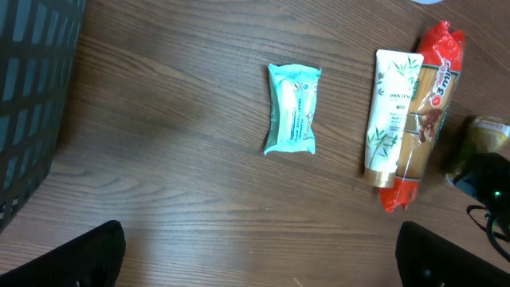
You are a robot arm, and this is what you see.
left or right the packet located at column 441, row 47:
right
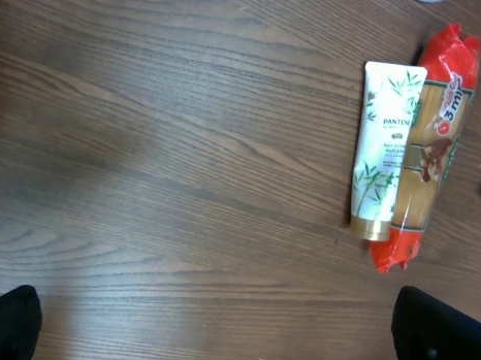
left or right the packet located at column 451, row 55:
right
